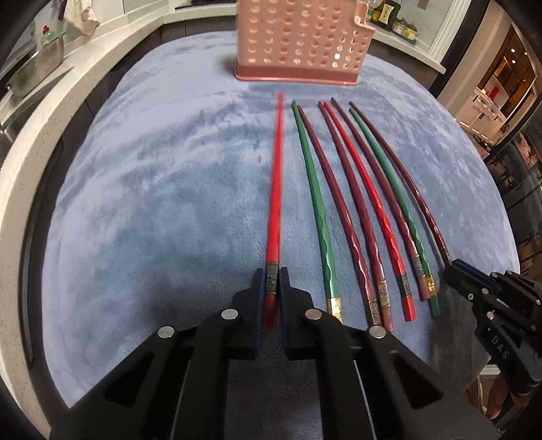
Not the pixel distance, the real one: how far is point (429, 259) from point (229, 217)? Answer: 17.5 centimeters
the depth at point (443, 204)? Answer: 17.3 centimeters
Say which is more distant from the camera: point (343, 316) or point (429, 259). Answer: point (429, 259)
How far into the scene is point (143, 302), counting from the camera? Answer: 10.8 centimeters
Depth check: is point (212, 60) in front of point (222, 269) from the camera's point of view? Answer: no
